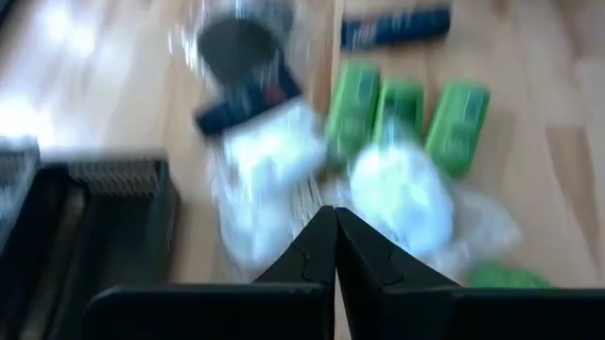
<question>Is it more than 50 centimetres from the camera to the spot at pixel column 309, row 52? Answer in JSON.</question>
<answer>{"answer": false}</answer>
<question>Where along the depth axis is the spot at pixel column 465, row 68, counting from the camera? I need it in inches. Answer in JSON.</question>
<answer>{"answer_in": 11.5}</answer>
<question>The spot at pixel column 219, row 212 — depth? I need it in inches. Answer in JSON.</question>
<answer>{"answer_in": 9.2}</answer>
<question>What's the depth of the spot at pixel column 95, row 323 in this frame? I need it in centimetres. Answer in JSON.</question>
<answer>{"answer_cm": 3.5}</answer>
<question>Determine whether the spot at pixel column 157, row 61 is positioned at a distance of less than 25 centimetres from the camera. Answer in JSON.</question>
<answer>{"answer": false}</answer>
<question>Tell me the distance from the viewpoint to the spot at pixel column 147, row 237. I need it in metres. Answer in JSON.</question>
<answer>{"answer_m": 0.215}</answer>
